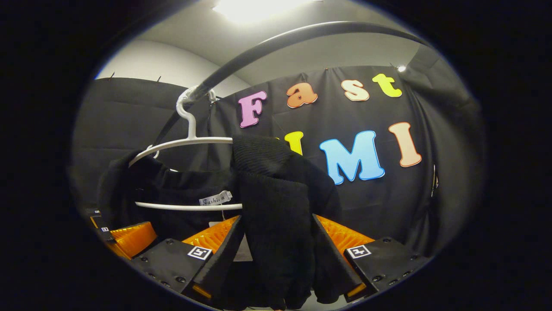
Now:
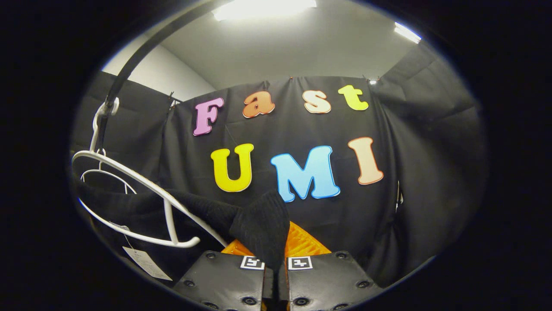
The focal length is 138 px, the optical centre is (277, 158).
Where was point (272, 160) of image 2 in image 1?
[321, 146]
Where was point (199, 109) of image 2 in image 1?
[242, 103]
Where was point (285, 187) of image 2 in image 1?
[335, 170]
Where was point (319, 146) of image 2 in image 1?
[363, 131]
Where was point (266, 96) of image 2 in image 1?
[307, 87]
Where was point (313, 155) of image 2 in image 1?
[359, 139]
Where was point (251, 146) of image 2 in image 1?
[300, 133]
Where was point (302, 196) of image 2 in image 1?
[351, 178]
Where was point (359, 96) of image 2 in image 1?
[391, 83]
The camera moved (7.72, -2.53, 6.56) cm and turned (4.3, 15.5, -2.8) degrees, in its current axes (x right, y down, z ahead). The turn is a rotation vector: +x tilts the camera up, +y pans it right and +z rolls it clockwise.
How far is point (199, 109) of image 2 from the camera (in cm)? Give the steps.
Match in image 1: (242, 103)
Lens distortion: too large to triangulate
Depth: about 94.9 cm
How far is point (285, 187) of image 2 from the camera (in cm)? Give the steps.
Match in image 1: (335, 170)
Lens distortion: small
Without the rotation = (335, 170) rotated by (-4.3, -15.5, 2.8) degrees = (294, 181)
Disparity in x = 294 - 285 = 9 px, too small to triangulate
Depth: about 69.5 cm
